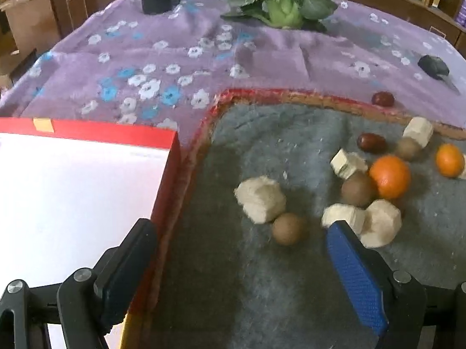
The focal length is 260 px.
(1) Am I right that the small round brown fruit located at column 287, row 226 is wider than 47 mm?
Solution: no
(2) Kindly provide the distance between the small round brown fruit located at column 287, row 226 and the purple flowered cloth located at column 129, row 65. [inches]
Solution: 10.3 in
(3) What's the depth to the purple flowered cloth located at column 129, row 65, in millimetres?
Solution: 280 mm
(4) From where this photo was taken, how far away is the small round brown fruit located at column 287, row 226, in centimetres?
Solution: 14.2 cm
